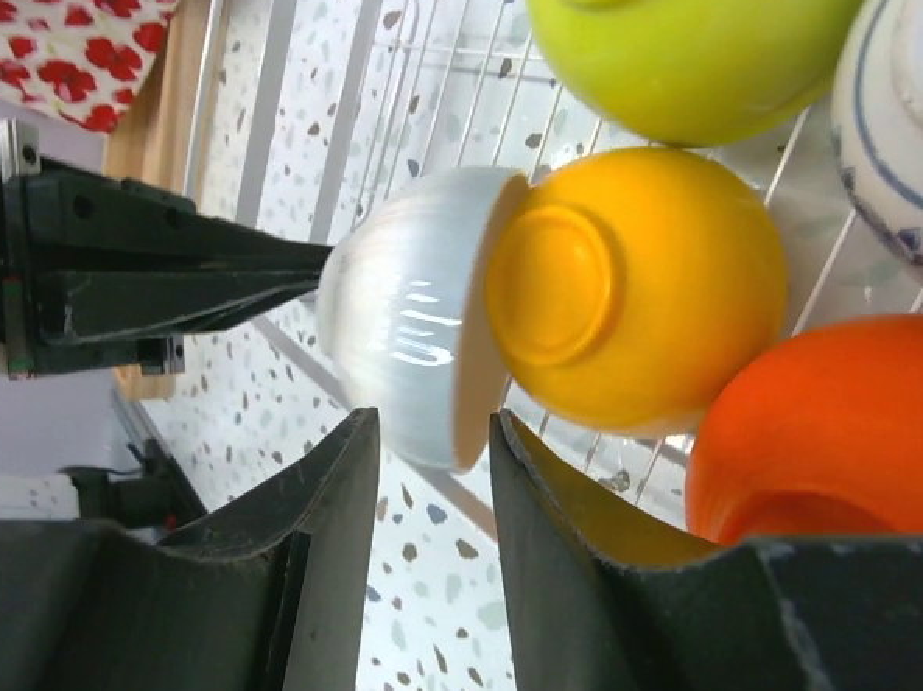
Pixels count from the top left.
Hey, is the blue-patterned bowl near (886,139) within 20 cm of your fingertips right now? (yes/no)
yes
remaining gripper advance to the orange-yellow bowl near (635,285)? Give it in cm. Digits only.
4.6
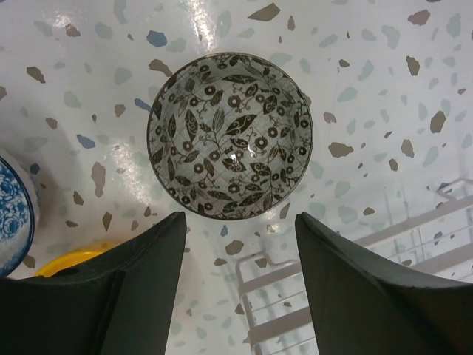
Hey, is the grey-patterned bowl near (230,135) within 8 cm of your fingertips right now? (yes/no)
no
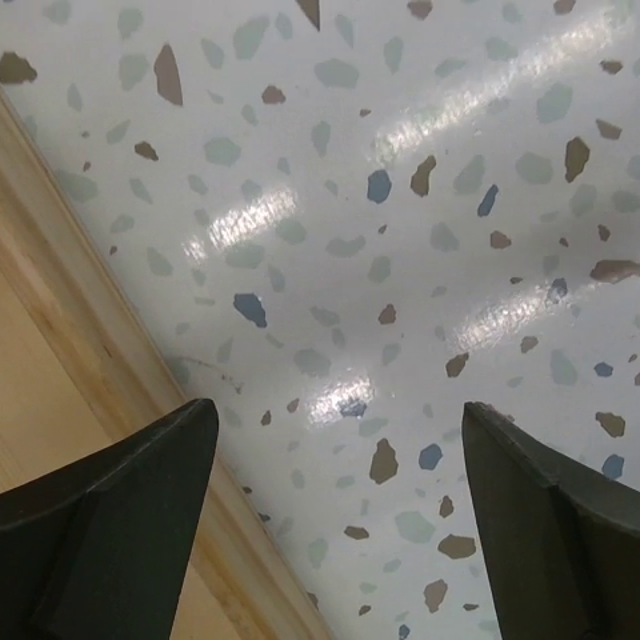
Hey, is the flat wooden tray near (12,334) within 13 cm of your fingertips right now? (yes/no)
no
